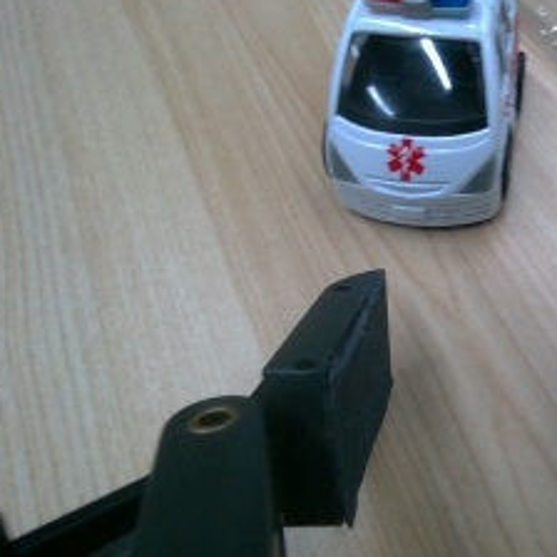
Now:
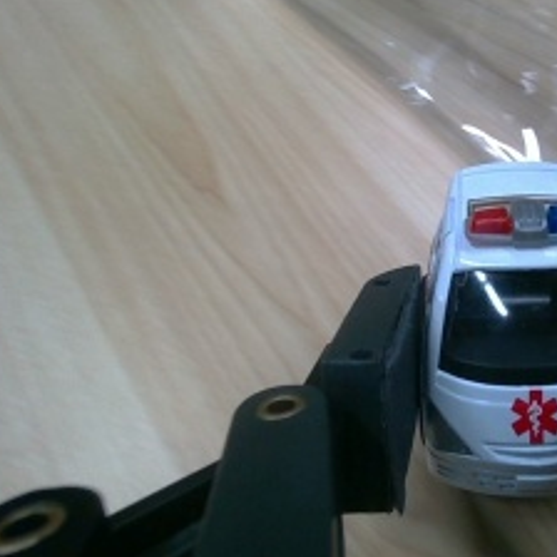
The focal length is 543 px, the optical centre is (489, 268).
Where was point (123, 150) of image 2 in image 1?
[269, 101]
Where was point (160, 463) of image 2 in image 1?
hidden
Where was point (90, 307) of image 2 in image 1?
[228, 268]
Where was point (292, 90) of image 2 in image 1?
hidden
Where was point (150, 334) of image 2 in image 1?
[286, 307]
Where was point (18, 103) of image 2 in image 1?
[173, 44]
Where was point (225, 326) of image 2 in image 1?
hidden
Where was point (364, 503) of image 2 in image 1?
on the gripper
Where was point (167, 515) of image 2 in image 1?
on the gripper
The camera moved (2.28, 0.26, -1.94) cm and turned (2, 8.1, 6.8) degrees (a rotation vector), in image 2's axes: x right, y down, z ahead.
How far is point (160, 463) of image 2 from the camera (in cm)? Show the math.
In image 1: hidden, so can't triangulate
Depth: about 11.4 cm
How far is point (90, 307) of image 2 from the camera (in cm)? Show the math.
In image 1: (228, 268)
Lens distortion: small
With the camera's turn undone = (228, 268) rotated by (-2, -8.1, -6.8) degrees = (129, 326)
Disparity in x = 129 - 90 = 39 px
Pixels from centre = 129 - 489 = -360 px
Depth = (focal length * move right - pixels from centre * move ahead) / disparity = (543 * 2.28 - (-360) * (-1.94)) / 39 = (1238.04 - 698.4) / 39 = 539.64 / 39 = 13.8 cm
